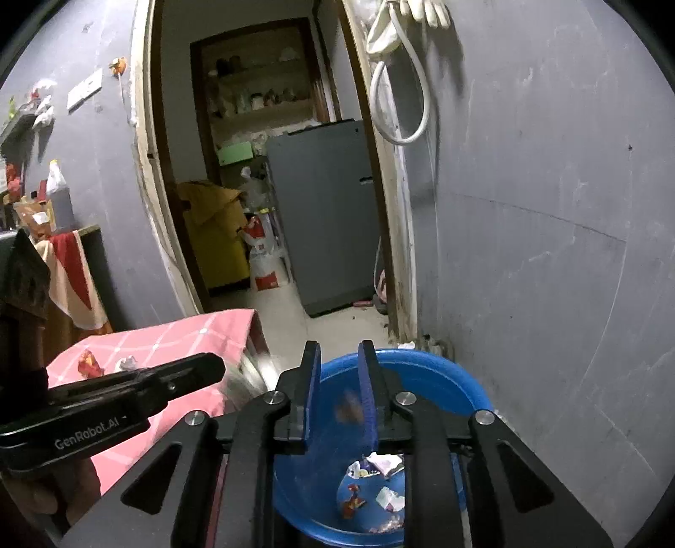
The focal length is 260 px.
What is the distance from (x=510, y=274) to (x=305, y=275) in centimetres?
84.6

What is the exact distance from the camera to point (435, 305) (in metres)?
0.90

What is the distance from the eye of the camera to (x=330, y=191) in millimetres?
1045

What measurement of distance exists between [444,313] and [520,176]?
572 mm

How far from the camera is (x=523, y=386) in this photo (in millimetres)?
478

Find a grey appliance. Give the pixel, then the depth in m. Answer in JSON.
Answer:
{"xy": [329, 219], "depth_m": 1.084}

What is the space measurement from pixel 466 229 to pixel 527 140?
31.9 cm

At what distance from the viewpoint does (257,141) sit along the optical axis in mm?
1622

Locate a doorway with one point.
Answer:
(262, 168)

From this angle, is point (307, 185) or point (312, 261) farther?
point (312, 261)

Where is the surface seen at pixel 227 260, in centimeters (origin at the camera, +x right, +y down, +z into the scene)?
(-70.7, -13.3, 160.0)

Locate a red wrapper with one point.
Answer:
(89,363)

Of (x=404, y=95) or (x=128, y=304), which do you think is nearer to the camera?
(x=404, y=95)

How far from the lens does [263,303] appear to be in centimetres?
150.0

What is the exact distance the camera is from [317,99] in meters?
1.57

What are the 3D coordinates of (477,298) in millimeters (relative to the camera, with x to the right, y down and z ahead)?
(396, 49, 644)

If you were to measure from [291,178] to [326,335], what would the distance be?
689 mm

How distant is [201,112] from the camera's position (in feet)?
4.67

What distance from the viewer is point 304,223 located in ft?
3.48

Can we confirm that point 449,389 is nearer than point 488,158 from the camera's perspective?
Yes

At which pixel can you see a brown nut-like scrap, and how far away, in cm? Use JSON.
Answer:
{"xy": [347, 411], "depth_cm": 37.6}
